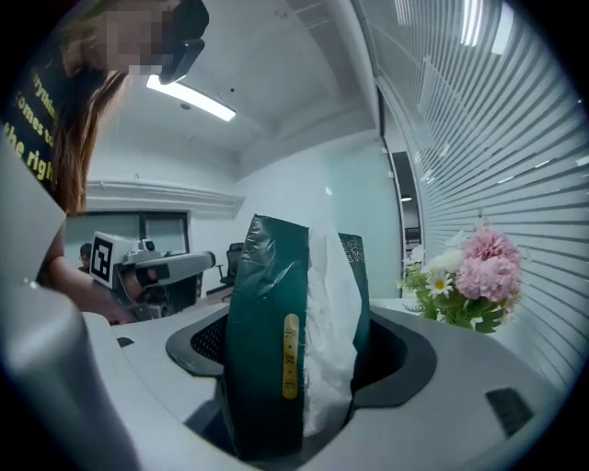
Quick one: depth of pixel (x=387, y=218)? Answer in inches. Around 61.5 in.
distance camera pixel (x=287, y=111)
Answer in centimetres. Approximately 211.1 cm.
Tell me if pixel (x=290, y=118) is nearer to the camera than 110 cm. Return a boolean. False
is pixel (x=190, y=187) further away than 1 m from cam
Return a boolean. True
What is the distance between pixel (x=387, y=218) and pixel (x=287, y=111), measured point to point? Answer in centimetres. The distance is about 255.9 cm.
